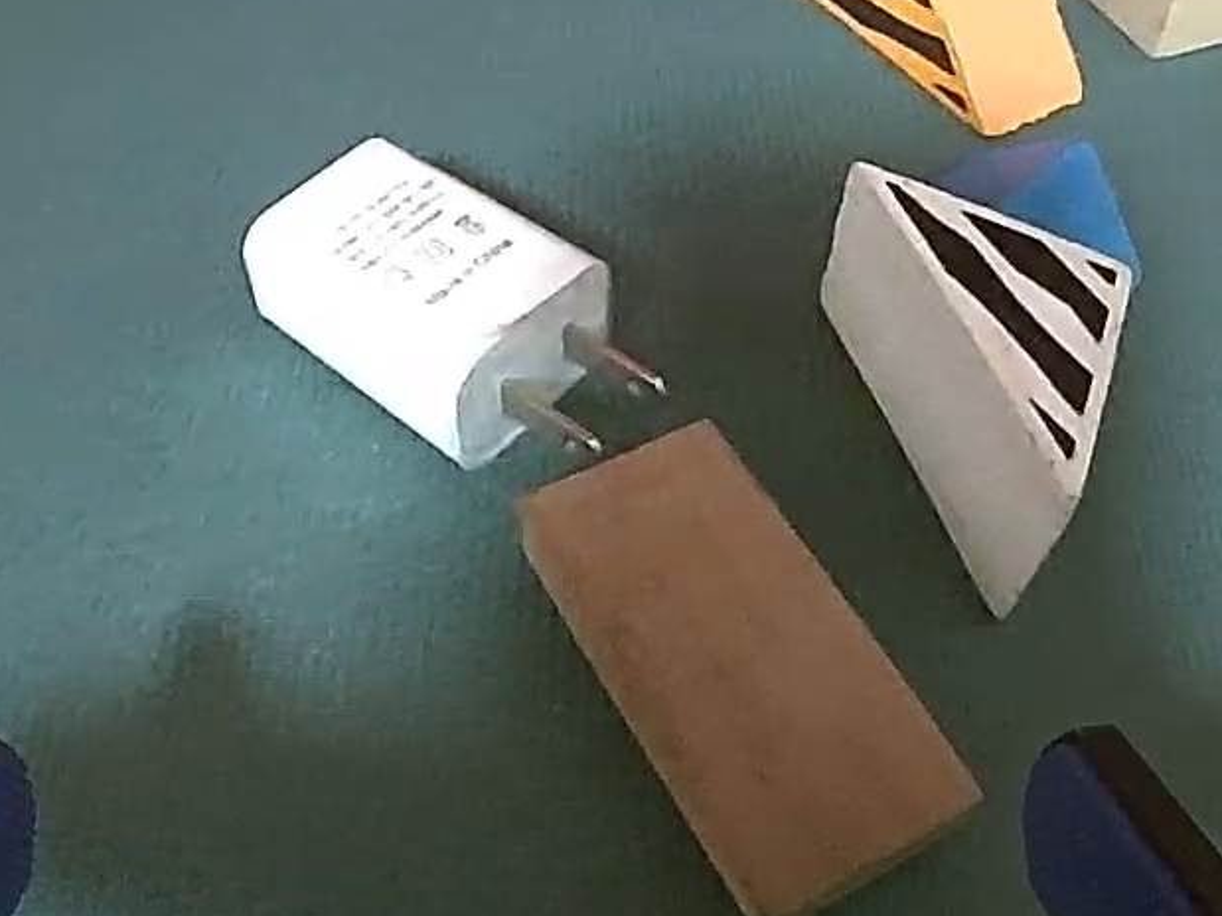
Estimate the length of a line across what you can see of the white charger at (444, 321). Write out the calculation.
Physical size ≈ 3.1 cm
Endpoints: (381, 404), (524, 218)
Size in the image = √((524 − 381)² + (404 − 218)²) = 235 px
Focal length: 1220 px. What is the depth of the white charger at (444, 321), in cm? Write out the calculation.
Distance from the camera = focal length × physical size ÷ size in the image = 1220 × 3.1 ÷ 235 = 16.1 cm
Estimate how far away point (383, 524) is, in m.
0.159
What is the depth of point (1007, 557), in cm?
14.1
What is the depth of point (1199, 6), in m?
0.216
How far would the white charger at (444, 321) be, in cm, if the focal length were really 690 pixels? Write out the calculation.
Distance from the camera = focal length × physical size ÷ size in the image = 690 × 3.1 ÷ 235 = 9.1 cm
